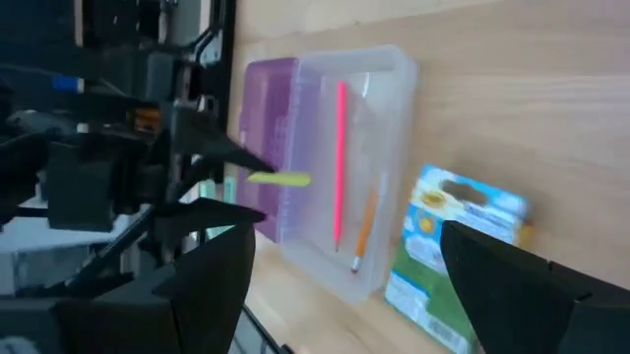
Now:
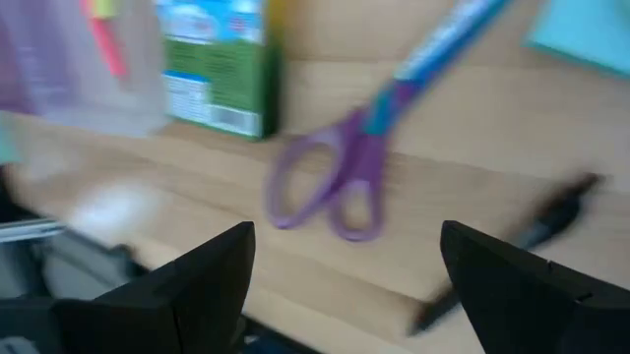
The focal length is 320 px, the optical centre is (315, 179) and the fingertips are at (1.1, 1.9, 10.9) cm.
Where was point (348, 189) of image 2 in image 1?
out of view
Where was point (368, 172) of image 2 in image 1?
out of view
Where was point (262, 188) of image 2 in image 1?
out of view
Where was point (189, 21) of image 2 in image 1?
[429, 250]
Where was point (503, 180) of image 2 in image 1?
out of view
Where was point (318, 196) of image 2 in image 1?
out of view
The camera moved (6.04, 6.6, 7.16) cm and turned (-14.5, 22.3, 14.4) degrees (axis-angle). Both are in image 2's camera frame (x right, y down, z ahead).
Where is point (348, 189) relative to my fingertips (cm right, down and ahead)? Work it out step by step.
Same point in image 1: out of view, so can't triangulate
Depth by eye ≈ 18.6 cm
Right of the camera = (x - centre x) × depth / focal length = (348 - 315) × 18.6 / 320 = 1.9 cm
Down from the camera = (y - centre y) × depth / focal length = (189 - 179) × 18.6 / 320 = 0.6 cm
Offset = (right, down, depth) - fingertips = (1.9, 0.6, 18.6) - (1.1, 1.9, 10.9) = (0.8, -1.3, 7.7) cm
Between the fingers? no
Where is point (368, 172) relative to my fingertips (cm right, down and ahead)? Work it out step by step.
Same point in image 1: out of view, so can't triangulate
Depth by eye ≈ 17.5 cm
Right of the camera = (x - centre x) × depth / focal length = (368 - 315) × 17.5 / 320 = 2.9 cm
Down from the camera = (y - centre y) × depth / focal length = (172 - 179) × 17.5 / 320 = -0.4 cm
Offset = (right, down, depth) - fingertips = (2.9, -0.4, 17.5) - (1.1, 1.9, 10.9) = (1.8, -2.3, 6.6) cm
Between the fingers? no
